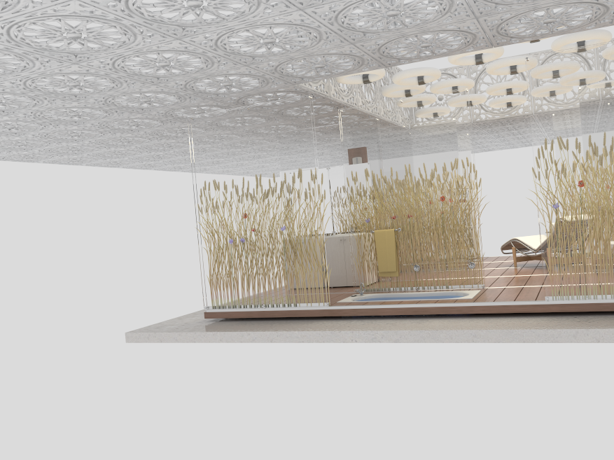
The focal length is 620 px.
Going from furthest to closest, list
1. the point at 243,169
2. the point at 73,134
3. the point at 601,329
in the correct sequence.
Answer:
the point at 73,134 → the point at 243,169 → the point at 601,329

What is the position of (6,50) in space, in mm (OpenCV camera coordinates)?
(-2631, -1576, 5432)

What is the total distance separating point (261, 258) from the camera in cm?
796

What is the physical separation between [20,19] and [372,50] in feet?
11.1

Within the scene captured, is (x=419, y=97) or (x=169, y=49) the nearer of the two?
(x=169, y=49)

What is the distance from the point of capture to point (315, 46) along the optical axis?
6.16 metres

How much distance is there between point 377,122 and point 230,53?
2.97 metres

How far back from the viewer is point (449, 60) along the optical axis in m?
8.16

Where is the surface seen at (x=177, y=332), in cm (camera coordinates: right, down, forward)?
(-161, 127, 773)

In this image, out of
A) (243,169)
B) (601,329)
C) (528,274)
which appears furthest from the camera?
(528,274)

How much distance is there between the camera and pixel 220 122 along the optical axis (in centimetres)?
811

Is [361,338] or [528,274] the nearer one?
[361,338]

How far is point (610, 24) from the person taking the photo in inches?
247

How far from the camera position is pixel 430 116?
27.0 ft

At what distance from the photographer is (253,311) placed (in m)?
8.07

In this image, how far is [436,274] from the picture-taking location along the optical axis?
327 inches

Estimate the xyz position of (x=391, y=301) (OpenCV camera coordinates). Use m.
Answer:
(1.04, 0.88, 7.62)

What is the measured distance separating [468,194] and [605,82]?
7.52 feet

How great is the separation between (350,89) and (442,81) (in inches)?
58.3

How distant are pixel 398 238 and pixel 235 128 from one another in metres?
2.64

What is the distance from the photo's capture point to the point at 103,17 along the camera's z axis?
484cm

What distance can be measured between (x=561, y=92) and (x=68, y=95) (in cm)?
553
